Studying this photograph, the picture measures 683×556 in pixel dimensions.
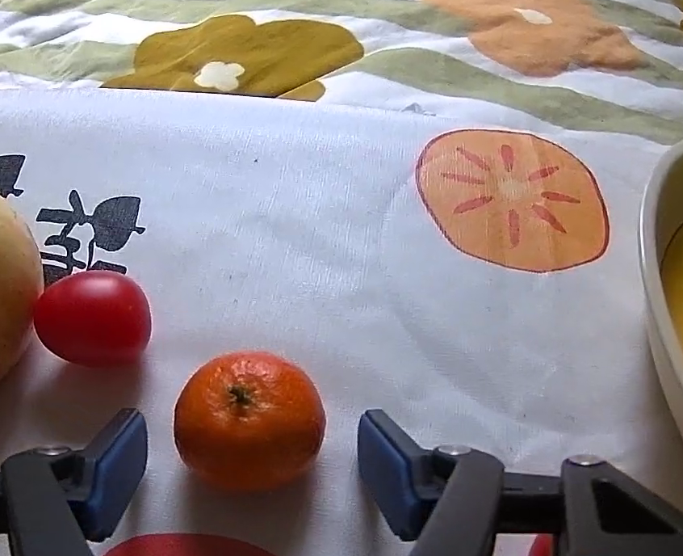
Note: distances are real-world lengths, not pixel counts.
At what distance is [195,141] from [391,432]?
0.563 ft

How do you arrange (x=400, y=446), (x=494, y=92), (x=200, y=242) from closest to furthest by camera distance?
(x=400, y=446)
(x=200, y=242)
(x=494, y=92)

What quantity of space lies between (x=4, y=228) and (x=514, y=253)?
174mm

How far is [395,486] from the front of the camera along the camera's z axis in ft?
0.352

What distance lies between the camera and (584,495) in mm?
81

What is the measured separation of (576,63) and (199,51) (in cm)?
44.3

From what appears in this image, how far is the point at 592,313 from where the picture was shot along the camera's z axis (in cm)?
20.3

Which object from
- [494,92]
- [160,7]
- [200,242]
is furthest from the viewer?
[160,7]

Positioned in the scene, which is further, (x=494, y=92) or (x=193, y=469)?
(x=494, y=92)

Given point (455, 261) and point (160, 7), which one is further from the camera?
point (160, 7)

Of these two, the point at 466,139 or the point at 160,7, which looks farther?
the point at 160,7

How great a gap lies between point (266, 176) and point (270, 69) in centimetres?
41.0

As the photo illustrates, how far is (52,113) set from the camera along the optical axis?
259mm

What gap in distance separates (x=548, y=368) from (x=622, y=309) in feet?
0.140

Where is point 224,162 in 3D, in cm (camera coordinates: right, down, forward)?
(-4.7, -4.8, 24.1)

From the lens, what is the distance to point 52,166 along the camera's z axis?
23.5cm

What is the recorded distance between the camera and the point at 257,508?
15.6 cm

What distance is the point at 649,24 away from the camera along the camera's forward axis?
745 mm

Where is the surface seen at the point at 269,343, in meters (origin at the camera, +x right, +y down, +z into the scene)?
(-0.023, 0.021, 0.189)

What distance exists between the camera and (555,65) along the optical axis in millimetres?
646

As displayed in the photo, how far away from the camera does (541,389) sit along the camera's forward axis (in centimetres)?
18.4

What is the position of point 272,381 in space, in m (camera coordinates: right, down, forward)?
(-0.017, 0.026, 0.150)

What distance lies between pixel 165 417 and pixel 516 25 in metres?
0.684
